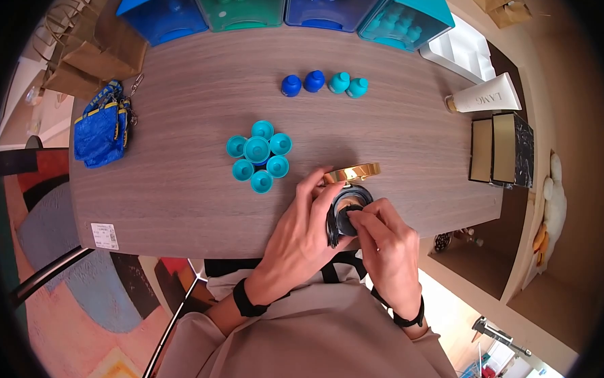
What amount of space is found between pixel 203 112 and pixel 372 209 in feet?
0.881

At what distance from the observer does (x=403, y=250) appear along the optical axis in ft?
0.677

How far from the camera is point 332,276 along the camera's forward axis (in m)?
0.392

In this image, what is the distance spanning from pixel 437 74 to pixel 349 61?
19.3 centimetres

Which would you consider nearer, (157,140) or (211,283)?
(157,140)

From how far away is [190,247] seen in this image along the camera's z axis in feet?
0.915

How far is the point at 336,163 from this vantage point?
0.955 ft

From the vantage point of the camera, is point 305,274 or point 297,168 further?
point 297,168

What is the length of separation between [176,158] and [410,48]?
0.430 m

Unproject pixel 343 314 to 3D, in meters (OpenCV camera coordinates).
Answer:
(0.079, 0.244, 0.347)

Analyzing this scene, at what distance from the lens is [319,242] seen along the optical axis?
0.232 metres

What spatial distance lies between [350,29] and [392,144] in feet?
0.665

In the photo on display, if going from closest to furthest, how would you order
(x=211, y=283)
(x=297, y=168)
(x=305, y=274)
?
(x=305, y=274)
(x=297, y=168)
(x=211, y=283)

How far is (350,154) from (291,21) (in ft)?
0.766

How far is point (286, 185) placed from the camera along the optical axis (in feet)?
0.939

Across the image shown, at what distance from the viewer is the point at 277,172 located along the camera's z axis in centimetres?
25.0

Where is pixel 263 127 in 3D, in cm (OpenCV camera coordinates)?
(-4.6, -7.3, 23.7)

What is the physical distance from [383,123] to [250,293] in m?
0.320

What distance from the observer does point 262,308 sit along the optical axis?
268 mm

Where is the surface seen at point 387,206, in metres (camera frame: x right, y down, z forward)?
(0.105, 0.021, 0.242)

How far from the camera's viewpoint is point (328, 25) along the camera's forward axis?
0.838 feet

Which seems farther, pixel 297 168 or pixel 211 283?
pixel 211 283

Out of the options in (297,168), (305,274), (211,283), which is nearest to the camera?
(305,274)
